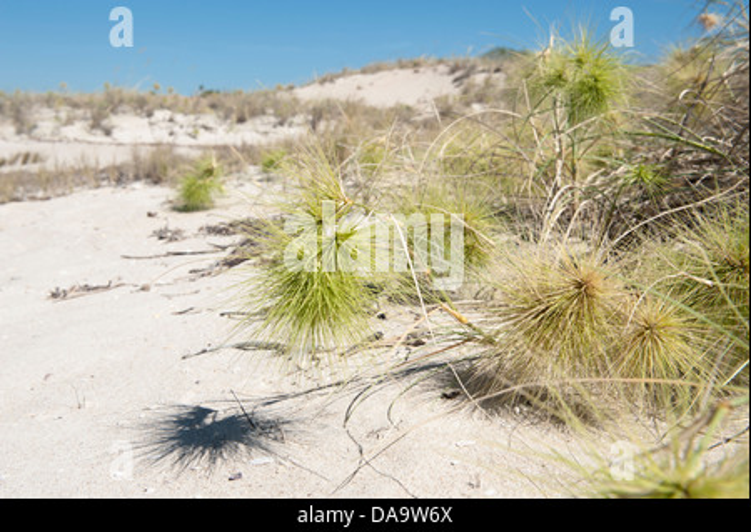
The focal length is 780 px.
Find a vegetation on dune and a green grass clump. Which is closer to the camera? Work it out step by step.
Vegetation on dune: at (201, 185), depth ≈ 295.0 cm
Green grass clump: at (312, 267), depth ≈ 124.0 cm
Depths: 124.0 < 295.0
Closer to the camera: green grass clump
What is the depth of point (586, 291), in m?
1.250
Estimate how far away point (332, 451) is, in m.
1.277
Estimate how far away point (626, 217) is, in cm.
160.0
